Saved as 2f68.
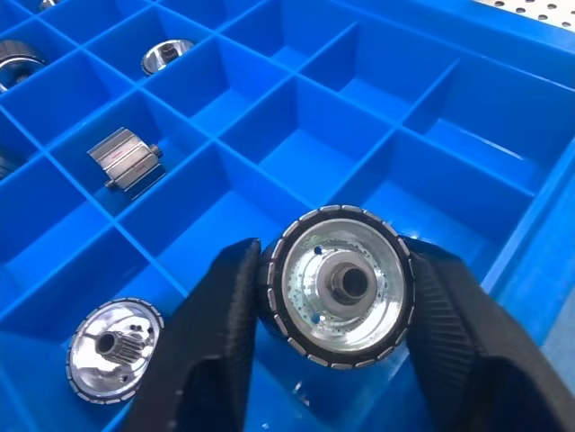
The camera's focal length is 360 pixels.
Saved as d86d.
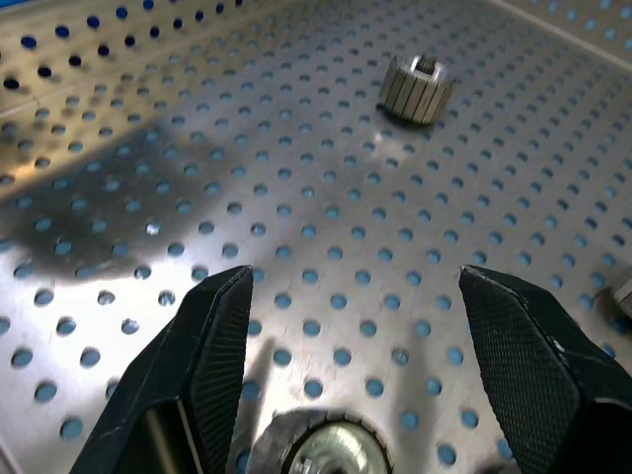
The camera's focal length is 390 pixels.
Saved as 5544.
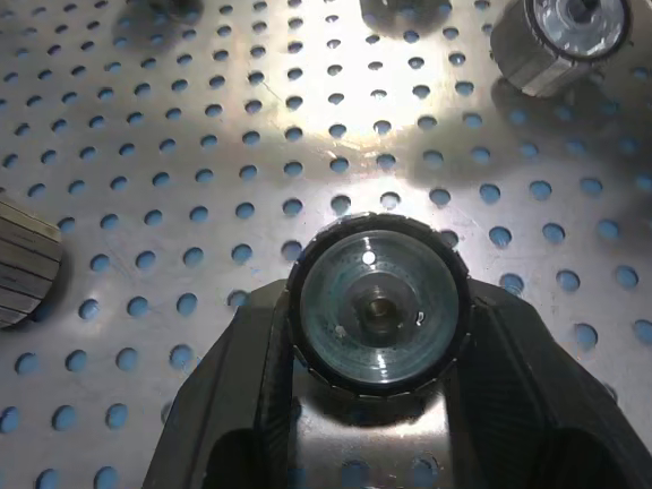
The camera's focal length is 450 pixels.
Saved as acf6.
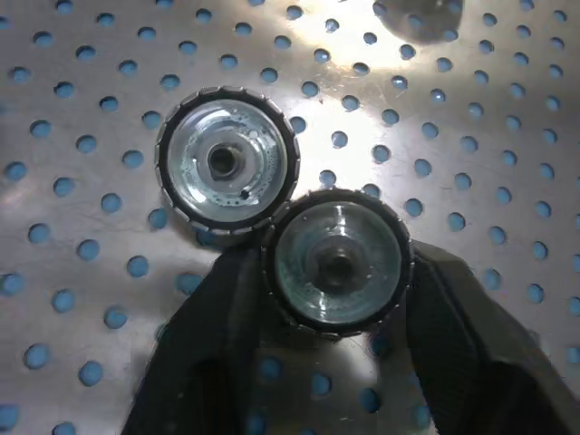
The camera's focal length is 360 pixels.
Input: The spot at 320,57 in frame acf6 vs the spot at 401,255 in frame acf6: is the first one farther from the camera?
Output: yes
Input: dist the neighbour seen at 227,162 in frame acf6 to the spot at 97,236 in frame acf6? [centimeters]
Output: Estimated: 5.2 cm.
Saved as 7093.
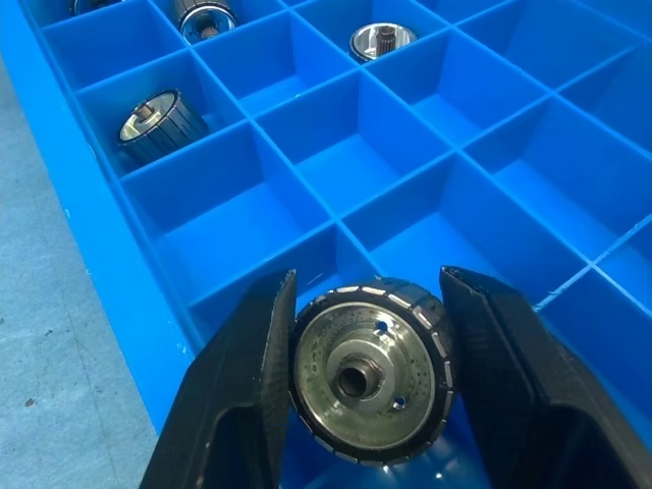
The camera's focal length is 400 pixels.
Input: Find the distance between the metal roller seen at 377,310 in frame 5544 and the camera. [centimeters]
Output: I'd say 9.1 cm.
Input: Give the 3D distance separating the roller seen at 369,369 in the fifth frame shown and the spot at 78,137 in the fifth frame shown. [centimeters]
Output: ~11.7 cm
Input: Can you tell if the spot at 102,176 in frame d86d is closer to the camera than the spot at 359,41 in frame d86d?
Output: yes
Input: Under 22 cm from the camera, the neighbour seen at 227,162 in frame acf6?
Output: yes
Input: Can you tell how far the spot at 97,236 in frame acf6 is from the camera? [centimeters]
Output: Roughly 11.4 cm from the viewpoint.
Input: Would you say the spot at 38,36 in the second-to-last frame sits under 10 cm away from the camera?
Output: no
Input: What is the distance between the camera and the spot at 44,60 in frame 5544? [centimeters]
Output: Close to 18.6 cm.
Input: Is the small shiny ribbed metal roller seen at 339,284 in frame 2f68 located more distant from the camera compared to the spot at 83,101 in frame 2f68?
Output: no
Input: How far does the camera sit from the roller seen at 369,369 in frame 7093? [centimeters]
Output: Approximately 8.2 cm.
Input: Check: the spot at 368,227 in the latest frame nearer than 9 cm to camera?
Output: no
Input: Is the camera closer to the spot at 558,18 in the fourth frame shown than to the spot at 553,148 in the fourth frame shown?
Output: no
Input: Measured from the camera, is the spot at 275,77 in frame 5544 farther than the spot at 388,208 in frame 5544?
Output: yes
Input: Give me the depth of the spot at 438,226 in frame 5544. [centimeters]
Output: It's roughly 12.4 cm from the lens.
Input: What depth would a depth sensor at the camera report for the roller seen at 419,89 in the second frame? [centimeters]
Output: It's about 19.6 cm away.
